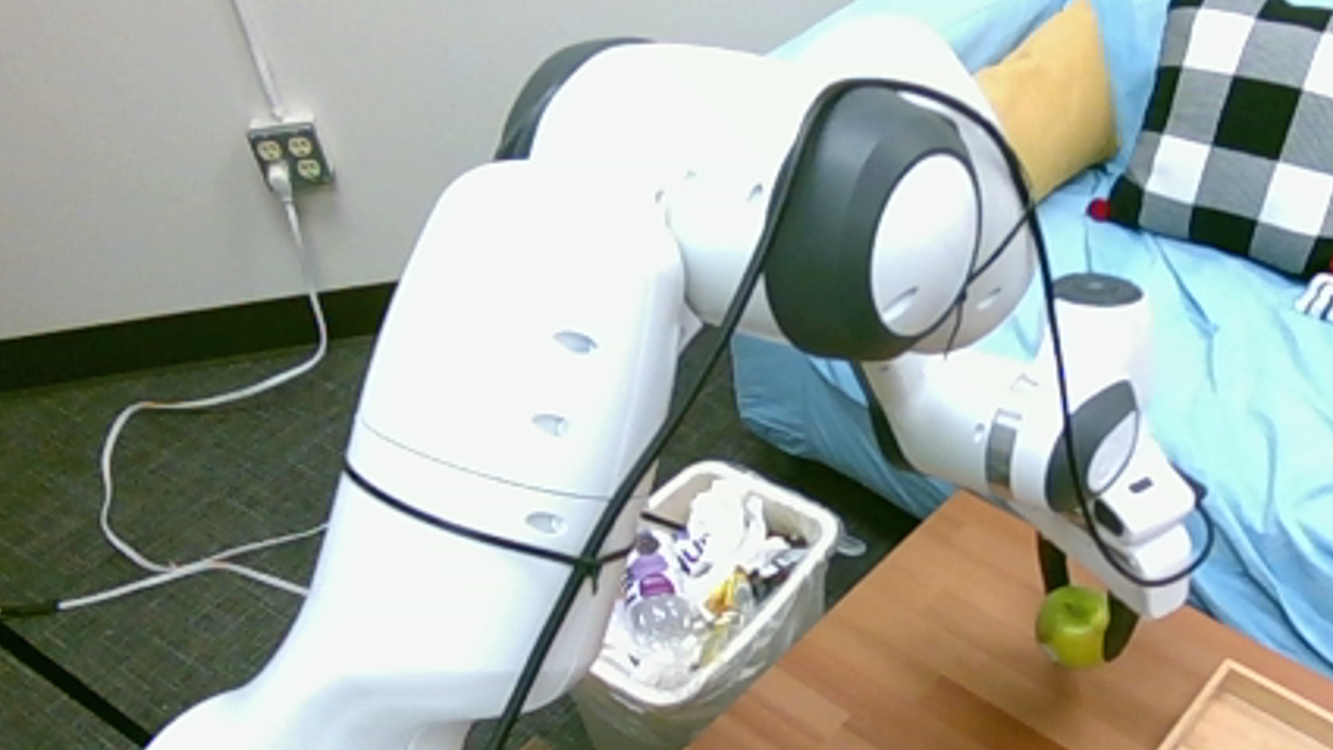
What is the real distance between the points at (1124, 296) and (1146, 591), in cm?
22.7
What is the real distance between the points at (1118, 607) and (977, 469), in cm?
22.6
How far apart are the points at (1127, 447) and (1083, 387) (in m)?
0.061
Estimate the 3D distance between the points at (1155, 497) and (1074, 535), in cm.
10.3
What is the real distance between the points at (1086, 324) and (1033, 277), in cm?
21.3
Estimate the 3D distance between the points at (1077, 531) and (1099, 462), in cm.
18.0
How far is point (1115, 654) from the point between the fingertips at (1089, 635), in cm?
4.2
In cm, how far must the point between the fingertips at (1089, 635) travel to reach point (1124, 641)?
4.9
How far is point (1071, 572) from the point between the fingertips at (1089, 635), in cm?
5.9
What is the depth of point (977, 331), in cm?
66.4
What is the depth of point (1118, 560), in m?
0.973
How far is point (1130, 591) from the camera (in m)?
0.974
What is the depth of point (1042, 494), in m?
0.848
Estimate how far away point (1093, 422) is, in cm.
82.7
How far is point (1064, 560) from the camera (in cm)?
108.5
